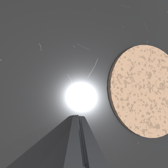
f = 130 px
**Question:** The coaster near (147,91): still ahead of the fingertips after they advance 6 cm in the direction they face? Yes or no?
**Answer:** no

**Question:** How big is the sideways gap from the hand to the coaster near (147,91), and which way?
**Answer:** right: 2.9 in

